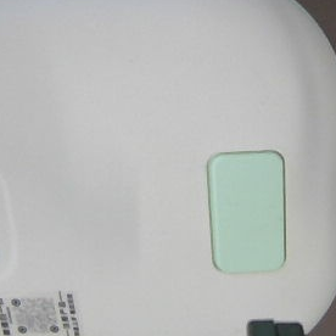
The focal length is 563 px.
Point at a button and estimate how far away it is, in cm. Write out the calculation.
Position in the image: (248, 208)
Opposite edges: (209, 214), (285, 210)
Size in the image = √((285 − 209)² + (214 − 210)²) = 76 px
Physical size ≈ 2.6 cm
Distance = focal length × physical size / size in the image = 563 × 2.6 / 76 = 19.3 cm
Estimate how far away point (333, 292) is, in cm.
21.1
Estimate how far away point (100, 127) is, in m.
0.183
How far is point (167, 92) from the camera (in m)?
0.180
